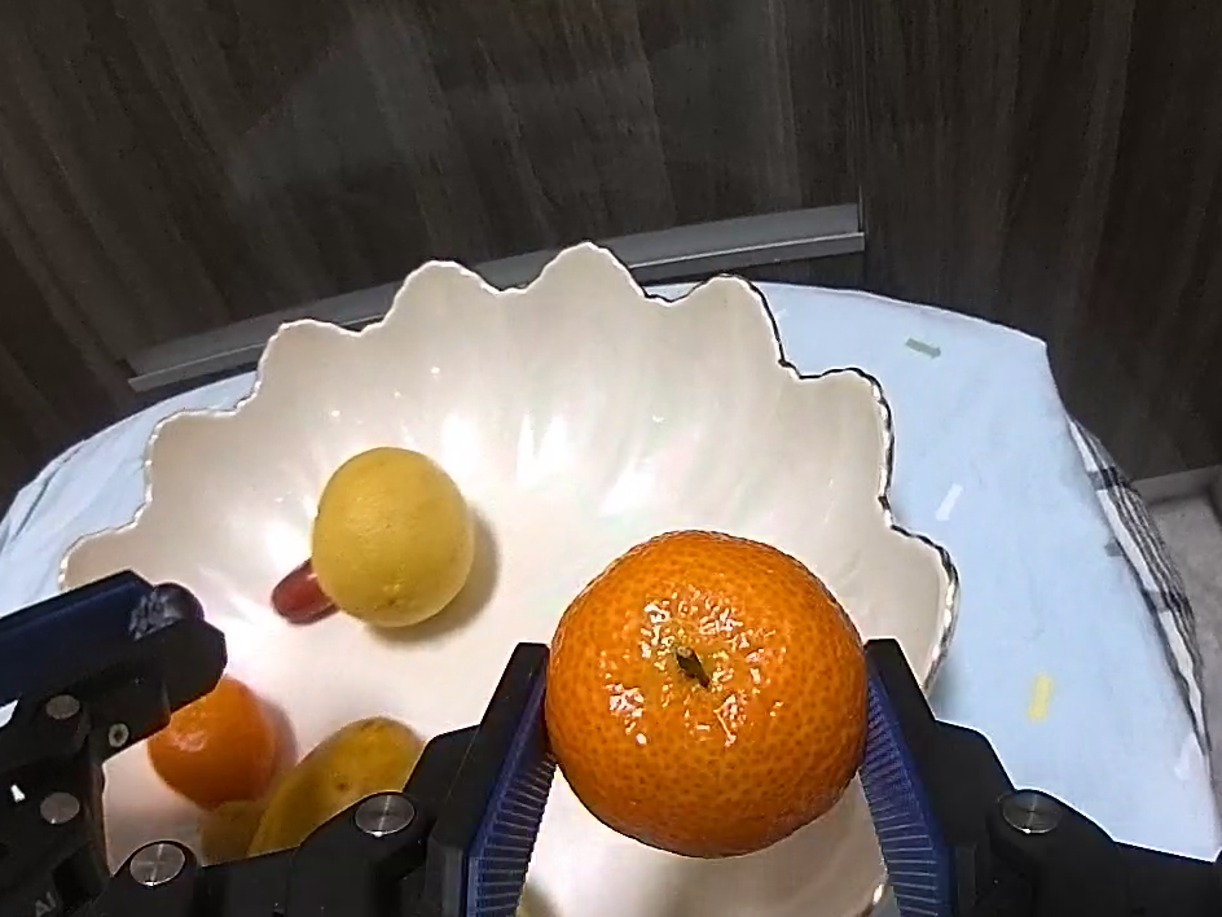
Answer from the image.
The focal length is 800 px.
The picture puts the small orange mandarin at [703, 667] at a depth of 3.7 inches.
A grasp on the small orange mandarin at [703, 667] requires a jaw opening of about 1.7 inches.
